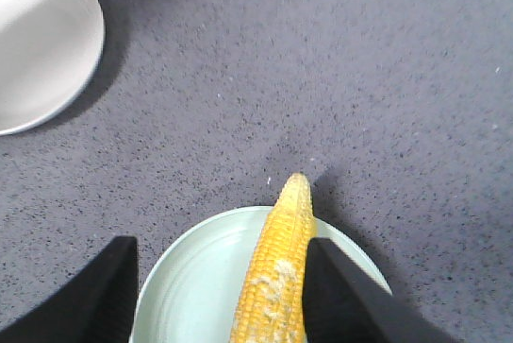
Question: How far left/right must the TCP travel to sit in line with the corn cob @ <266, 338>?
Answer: 2.9 centimetres to the right

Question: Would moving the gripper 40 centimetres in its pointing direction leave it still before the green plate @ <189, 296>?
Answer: No

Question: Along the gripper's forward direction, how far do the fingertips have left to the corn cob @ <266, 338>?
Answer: About 14.0 centimetres

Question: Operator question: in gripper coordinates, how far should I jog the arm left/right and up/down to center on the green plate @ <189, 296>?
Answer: 2.5 centimetres to the left, 16.1 centimetres down

